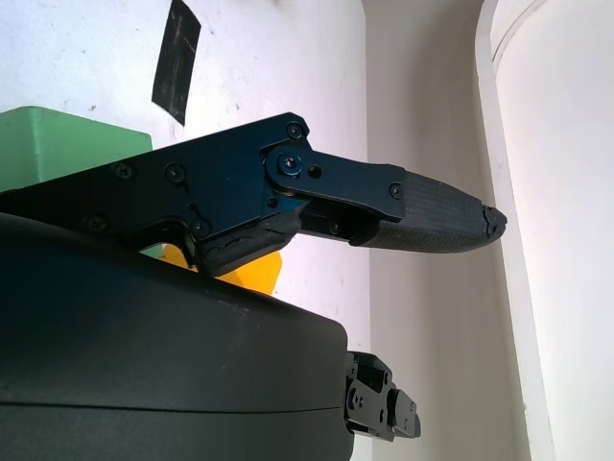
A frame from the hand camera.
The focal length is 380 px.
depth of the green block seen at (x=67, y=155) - 11.1 centimetres
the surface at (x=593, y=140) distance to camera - 94.9 centimetres
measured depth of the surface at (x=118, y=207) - 7.4 centimetres
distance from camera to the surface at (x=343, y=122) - 67.9 centimetres
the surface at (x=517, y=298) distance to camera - 74.2 centimetres
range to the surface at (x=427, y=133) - 111.5 centimetres
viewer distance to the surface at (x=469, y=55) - 115.9 centimetres
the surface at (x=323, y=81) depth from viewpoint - 57.5 centimetres
